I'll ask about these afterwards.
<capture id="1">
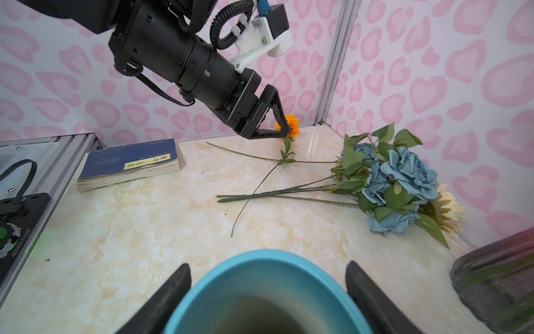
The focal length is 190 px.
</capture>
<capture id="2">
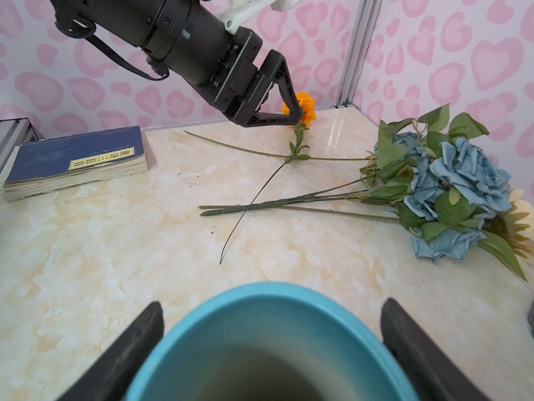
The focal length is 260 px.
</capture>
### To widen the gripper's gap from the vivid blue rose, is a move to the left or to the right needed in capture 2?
left

